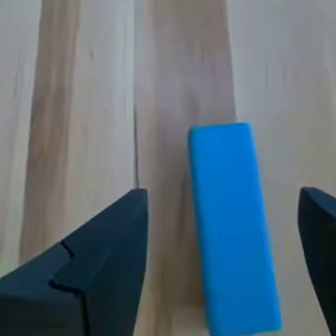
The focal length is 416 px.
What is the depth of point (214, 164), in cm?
15.5
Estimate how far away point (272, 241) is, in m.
0.164
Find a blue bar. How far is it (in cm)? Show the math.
Position in the image: (227, 228)
Endpoints: (219, 123), (245, 335)
Size in pixels = √((245 − 219)² + (335 − 123)²) = 214 px
Actual size ≈ 7.5 cm
Depth = focal length × actual size ÷ size in pixels = 416 × 7.5 ÷ 214 = 14.6 cm
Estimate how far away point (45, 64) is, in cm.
18.4
